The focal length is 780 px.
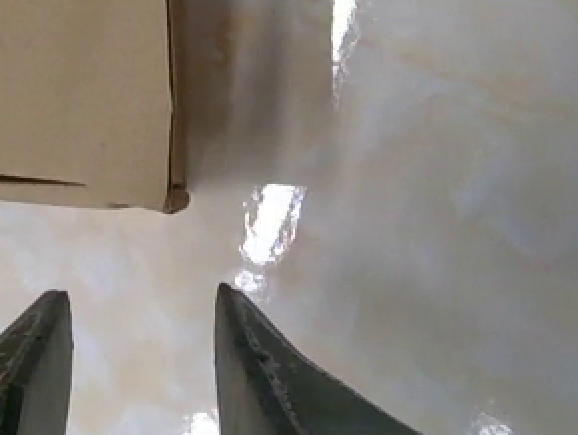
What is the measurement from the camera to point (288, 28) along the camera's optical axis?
0.17 meters

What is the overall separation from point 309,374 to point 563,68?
73 mm

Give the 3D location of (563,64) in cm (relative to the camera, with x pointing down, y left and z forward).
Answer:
(-2.6, -4.6, 14.0)

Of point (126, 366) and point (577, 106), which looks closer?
point (577, 106)

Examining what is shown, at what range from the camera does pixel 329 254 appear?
0.17 m

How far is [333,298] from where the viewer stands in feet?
0.56

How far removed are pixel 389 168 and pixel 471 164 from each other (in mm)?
16

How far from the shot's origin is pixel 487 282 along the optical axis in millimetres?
152

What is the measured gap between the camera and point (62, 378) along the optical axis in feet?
0.42

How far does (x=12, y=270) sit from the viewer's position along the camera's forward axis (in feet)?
0.76

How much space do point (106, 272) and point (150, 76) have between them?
0.08 meters

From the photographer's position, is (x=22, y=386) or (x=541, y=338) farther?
(x=541, y=338)

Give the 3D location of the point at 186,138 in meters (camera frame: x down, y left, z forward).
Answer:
(-0.019, 0.025, 0.186)

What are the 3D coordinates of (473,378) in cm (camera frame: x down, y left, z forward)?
(3.0, -3.4, 15.6)

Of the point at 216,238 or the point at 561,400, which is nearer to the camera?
the point at 561,400

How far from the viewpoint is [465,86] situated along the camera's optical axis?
0.15 m

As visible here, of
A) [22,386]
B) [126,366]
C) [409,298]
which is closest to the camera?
[22,386]

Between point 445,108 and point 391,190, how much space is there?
0.063 ft

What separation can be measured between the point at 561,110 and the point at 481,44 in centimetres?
1.8

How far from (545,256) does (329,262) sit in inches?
1.70

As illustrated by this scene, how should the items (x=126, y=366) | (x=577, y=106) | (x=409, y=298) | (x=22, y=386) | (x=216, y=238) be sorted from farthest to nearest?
(x=126, y=366)
(x=216, y=238)
(x=409, y=298)
(x=577, y=106)
(x=22, y=386)

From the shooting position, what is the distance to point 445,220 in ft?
0.51

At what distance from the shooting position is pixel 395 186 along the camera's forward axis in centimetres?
15.9
